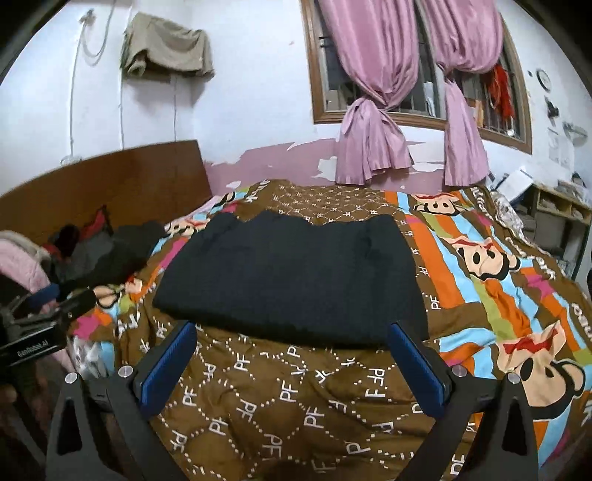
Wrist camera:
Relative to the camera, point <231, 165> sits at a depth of 154.6 centimeters.
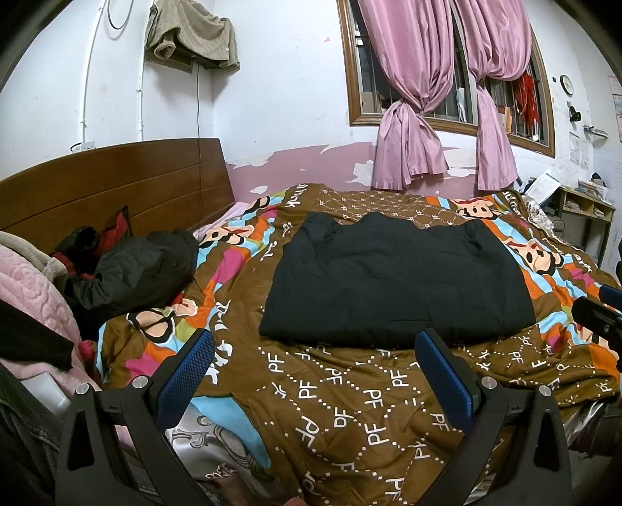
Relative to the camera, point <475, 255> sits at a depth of 41.7 centimeters.
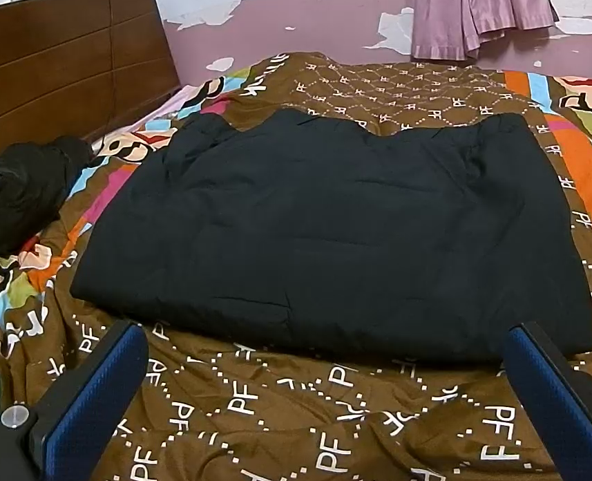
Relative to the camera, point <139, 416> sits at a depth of 35.6 centimeters.
